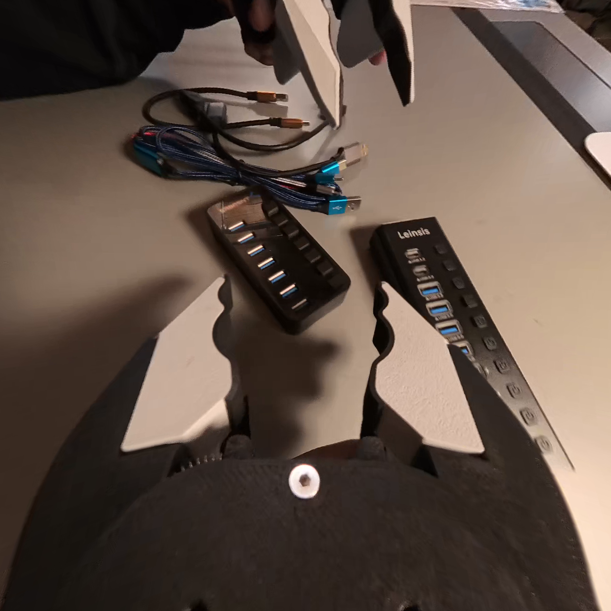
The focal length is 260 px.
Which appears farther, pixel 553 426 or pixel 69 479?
pixel 553 426

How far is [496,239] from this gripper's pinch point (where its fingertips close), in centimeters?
18.0

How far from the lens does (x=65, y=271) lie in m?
0.178

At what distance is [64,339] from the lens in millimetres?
160

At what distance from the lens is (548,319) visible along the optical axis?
0.622 ft

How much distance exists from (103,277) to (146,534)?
185 mm

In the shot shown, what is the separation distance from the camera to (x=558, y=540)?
0.047 m

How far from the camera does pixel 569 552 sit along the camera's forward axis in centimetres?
4.6

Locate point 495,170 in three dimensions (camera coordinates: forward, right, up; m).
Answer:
(0.252, 0.187, 0.132)

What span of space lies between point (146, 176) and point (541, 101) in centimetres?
44.7

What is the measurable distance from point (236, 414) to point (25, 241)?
0.738 ft

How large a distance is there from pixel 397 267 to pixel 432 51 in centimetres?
36.7

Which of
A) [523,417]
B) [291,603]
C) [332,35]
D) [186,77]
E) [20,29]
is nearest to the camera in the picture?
[291,603]

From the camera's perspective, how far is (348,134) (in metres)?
0.259

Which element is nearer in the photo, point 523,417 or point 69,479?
point 69,479

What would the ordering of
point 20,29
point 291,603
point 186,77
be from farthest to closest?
1. point 186,77
2. point 20,29
3. point 291,603

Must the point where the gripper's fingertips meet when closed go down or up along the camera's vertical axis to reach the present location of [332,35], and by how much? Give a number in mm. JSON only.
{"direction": "up", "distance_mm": 344}

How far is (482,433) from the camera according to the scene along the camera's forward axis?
0.064 m

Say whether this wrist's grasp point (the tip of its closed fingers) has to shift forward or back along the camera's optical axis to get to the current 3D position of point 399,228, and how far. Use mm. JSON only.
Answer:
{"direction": "forward", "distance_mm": 30}

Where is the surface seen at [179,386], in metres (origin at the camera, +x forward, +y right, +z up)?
(0.074, -0.036, -0.023)

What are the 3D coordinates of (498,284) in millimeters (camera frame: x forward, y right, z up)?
(199, 150, 16)

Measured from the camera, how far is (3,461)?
13.3 cm

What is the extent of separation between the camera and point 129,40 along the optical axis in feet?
0.761

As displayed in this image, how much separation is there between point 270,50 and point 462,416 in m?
0.281

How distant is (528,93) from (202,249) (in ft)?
1.401

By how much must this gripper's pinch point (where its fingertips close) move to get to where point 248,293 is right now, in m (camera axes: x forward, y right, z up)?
(0.028, -0.039, -0.005)

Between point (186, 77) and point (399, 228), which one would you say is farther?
point (186, 77)
